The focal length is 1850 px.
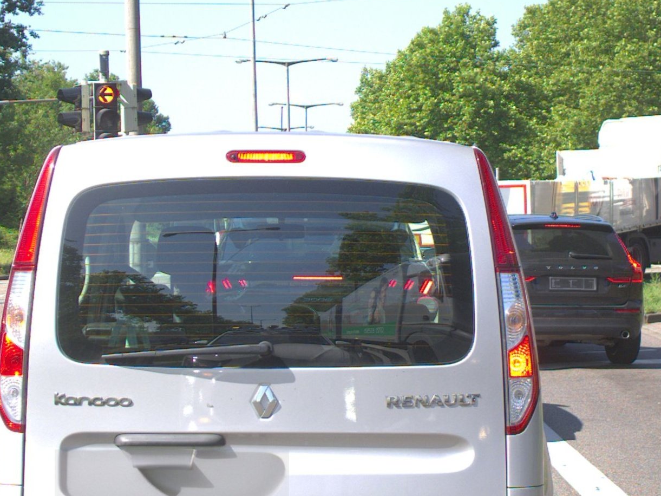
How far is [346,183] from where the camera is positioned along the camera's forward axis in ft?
17.7

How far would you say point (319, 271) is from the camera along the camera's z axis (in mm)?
5385

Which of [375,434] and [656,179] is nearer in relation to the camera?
[375,434]

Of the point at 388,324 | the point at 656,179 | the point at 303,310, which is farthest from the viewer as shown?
the point at 656,179

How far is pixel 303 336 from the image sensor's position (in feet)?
17.3

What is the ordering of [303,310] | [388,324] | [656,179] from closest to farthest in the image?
[303,310]
[388,324]
[656,179]

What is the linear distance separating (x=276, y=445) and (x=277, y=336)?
0.31 metres

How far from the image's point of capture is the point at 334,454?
536cm

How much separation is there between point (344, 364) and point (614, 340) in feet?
47.6

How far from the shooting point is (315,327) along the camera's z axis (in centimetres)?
578

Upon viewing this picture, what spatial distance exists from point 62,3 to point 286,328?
7038 centimetres

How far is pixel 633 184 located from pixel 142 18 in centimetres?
1583

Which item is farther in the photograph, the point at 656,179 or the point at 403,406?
the point at 656,179

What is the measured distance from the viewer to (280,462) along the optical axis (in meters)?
5.36

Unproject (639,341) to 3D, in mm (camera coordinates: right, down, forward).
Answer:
(3199, 965, 19309)

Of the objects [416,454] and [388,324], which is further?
[388,324]

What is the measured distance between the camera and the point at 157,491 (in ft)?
17.9

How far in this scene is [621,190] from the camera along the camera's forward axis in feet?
118

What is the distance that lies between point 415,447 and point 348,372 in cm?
29

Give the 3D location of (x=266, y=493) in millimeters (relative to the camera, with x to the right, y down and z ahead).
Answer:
(-190, 718, 5466)

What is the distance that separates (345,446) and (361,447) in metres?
0.05

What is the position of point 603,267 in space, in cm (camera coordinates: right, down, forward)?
(282, 20, 1923)

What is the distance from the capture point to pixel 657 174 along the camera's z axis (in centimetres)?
4332
